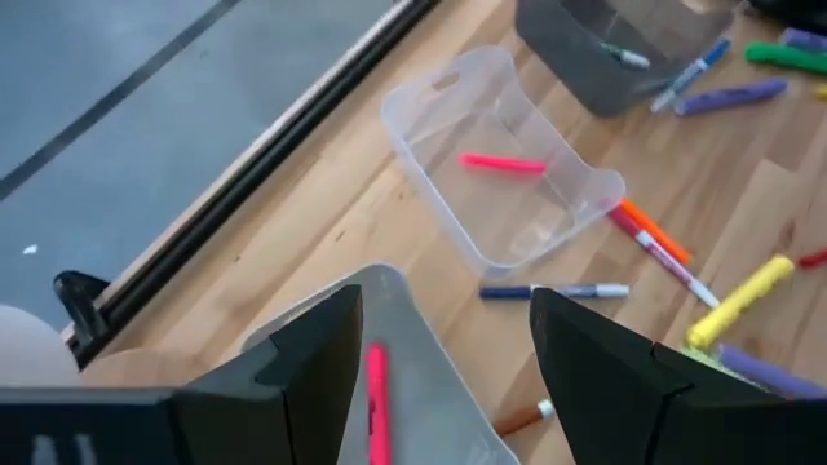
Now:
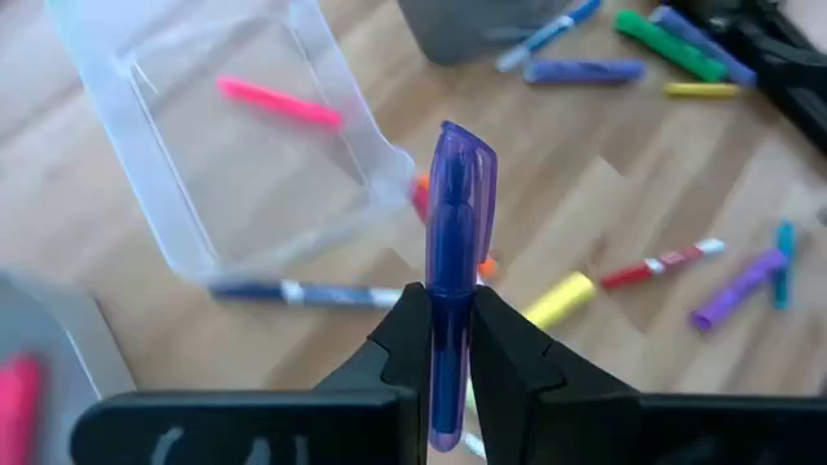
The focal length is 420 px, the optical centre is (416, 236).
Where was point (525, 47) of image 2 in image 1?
[672, 90]
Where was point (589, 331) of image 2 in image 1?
[803, 302]
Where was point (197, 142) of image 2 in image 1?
[450, 198]
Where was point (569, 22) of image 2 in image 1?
[704, 65]
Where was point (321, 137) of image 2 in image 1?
[530, 182]
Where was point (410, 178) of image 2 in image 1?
[602, 201]
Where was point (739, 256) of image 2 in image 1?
out of view
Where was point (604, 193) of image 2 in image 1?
[777, 188]
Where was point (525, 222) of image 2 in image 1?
[708, 221]
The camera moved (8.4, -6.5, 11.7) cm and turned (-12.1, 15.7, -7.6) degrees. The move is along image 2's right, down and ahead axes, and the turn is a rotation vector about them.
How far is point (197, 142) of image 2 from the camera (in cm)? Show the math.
In image 1: (450, 198)
Lens distortion: small
Without the rotation = (450, 198) rotated by (12.1, -15.7, 7.6) degrees = (344, 101)
Disparity in x = 344 - 197 = 147 px
Pixels from centre = 344 - 416 = -72 px
Depth = (focal length × move right - pixels from centre × move ahead) / disparity = (420 × 8.4 - (-72) × 11.7) / 147 = (3528 - (-842.4)) / 147 = 4370.4 / 147 = 29.7 cm
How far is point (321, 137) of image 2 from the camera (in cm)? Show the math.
In image 1: (530, 182)
Lens distortion: small
Without the rotation = (530, 182) rotated by (12.1, -15.7, 7.6) degrees = (427, 100)
Disparity in x = 427 - 321 = 106 px
Pixels from centre = 427 - 416 = 11 px
Depth = (focal length × move right - pixels from centre × move ahead) / disparity = (420 × 8.4 - 11 × 11.7) / 106 = (3528 - 128.7) / 106 = 3399.3 / 106 = 32.1 cm
